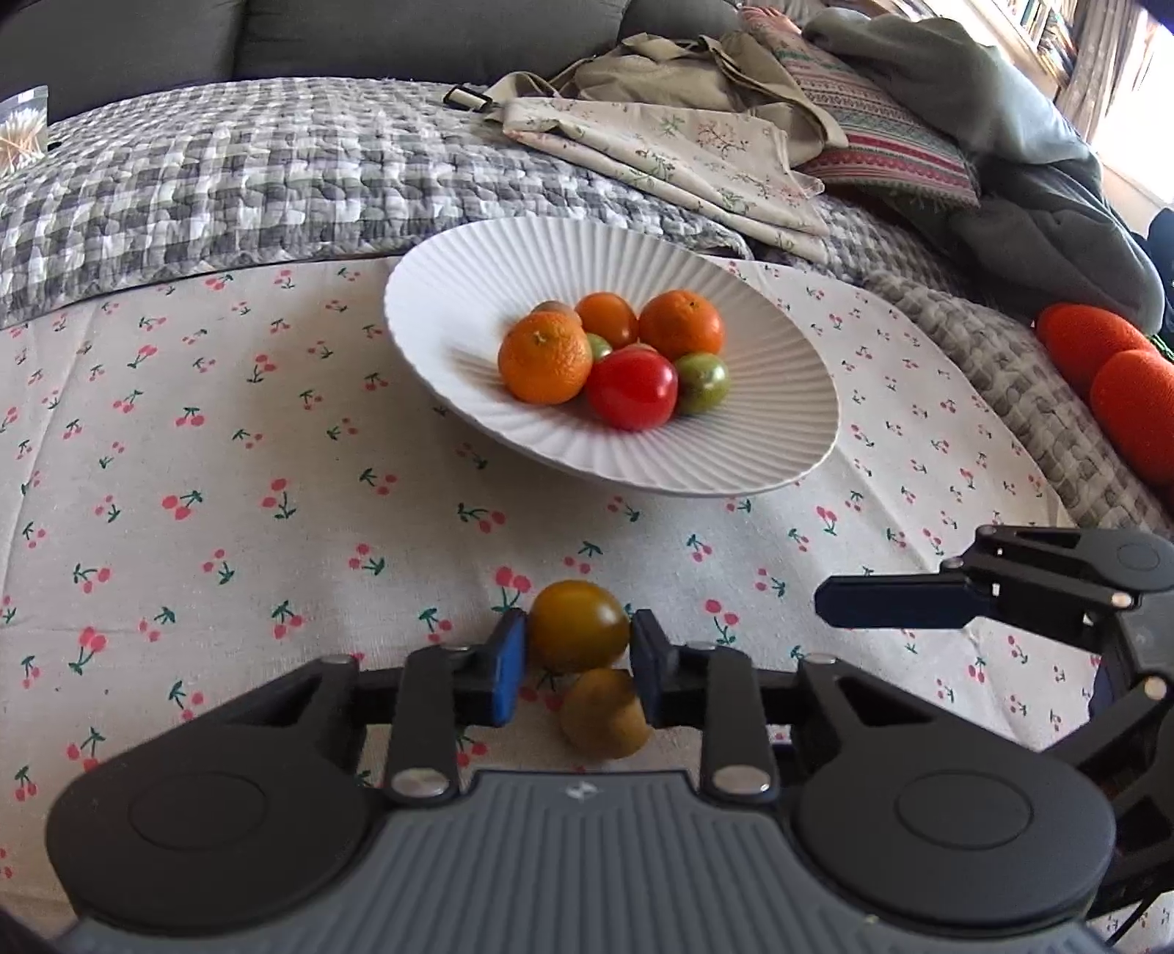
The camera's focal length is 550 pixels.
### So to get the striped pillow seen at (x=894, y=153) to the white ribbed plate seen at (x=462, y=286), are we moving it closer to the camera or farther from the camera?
Closer

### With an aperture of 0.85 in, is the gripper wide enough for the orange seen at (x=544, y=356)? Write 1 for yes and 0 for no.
0

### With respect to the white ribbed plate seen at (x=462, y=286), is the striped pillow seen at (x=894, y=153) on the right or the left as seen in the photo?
Right

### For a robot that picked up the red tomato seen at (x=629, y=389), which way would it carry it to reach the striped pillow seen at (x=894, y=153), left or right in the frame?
Right

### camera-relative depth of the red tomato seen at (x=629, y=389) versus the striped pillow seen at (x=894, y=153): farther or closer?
Closer

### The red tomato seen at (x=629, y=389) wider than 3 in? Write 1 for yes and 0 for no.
0

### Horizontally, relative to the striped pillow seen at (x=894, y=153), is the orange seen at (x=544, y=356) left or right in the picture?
Left

